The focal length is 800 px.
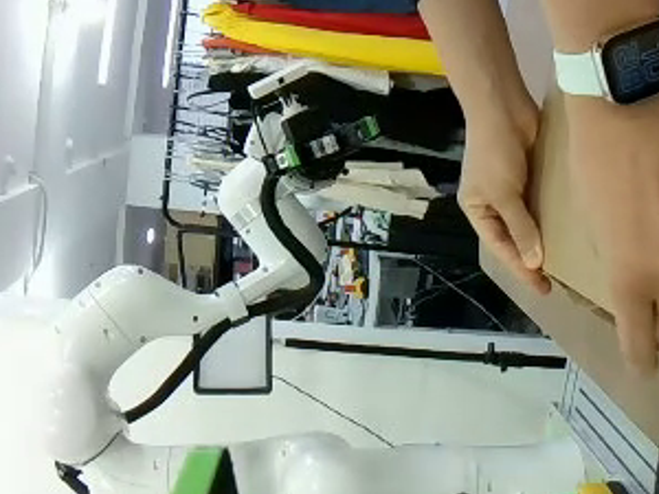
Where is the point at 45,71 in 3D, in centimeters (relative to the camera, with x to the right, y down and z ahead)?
(-162.6, -97.1, 424.3)

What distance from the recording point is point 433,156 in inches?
83.36

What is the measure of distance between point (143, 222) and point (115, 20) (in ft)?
6.889

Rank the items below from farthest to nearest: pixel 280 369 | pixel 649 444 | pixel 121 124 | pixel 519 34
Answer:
pixel 121 124
pixel 280 369
pixel 519 34
pixel 649 444

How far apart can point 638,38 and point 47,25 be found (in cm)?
430.3

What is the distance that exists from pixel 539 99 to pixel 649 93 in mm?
560

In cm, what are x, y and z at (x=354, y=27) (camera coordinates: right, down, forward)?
(5.7, -56.0, 198.3)

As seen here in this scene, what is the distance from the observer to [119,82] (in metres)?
6.017

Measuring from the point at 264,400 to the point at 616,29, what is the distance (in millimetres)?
1011

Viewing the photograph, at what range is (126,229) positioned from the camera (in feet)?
22.271

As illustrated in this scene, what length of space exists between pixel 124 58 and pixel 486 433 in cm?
539.6

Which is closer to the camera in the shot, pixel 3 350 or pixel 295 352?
pixel 295 352

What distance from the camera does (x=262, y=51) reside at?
2.034m

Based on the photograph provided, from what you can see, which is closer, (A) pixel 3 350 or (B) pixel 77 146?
(A) pixel 3 350

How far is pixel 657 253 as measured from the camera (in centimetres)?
37.7

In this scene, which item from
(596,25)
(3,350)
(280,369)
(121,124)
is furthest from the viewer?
(121,124)

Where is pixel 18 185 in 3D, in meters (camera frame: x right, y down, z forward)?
(-1.673, -0.317, 4.047)

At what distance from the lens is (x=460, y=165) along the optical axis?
7.163ft

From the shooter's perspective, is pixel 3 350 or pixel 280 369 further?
pixel 3 350

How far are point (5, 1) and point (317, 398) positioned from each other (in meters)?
3.072

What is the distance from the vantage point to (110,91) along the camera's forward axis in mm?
5793

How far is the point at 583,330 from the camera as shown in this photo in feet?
2.387

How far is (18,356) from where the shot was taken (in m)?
1.902
